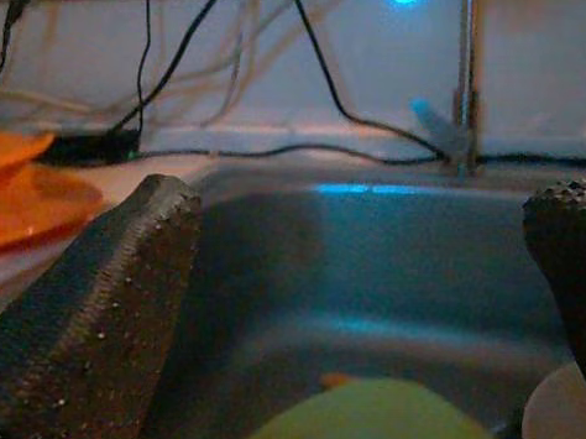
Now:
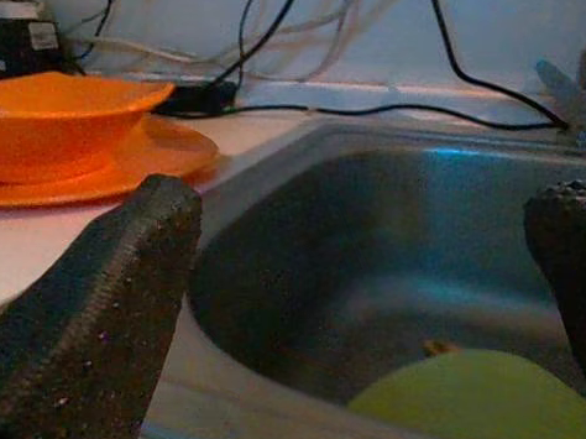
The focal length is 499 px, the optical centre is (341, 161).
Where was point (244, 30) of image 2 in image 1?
[142, 77]
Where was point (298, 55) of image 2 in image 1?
[197, 100]
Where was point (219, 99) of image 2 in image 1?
[119, 146]
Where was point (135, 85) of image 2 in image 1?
[17, 136]
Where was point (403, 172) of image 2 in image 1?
[295, 210]
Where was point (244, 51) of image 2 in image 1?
[142, 98]
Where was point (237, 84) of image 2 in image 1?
[138, 131]
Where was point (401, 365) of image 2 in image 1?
[295, 401]
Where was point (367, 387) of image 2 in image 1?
[260, 427]
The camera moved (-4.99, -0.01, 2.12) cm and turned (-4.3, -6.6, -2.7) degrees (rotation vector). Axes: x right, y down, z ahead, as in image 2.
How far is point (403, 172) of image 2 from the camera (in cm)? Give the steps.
In image 1: (295, 210)
Lens distortion: small
Corrected for the turn = (295, 210) rotated by (4.3, 6.6, 2.7) degrees = (351, 171)
Parallax in x = 351 − 403 = -52 px
Pixels from centre = 351 − 341 = 10 px
Depth = (focal length × move right − pixels from centre × move ahead) ÷ parallax = (499 × (-4.99) − 10 × 2.12) ÷ (-52) = (-2490.01 − 21.2) ÷ (-52) = -2511.21 ÷ (-52) = 48.3 cm
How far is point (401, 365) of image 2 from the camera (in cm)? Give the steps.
In image 1: (295, 401)
Lens distortion: small
Corrected for the turn = (295, 401) rotated by (4.3, 6.6, 2.7) degrees = (343, 354)
Parallax in x = 343 − 401 = -58 px
Pixels from centre = 343 − 341 = 2 px
Depth = (focal length × move right − pixels from centre × move ahead) ÷ parallax = (499 × (-4.99) − 2 × 2.12) ÷ (-58) = (-2490.01 − 4.24) ÷ (-58) = -2494.25 ÷ (-58) = 43.0 cm
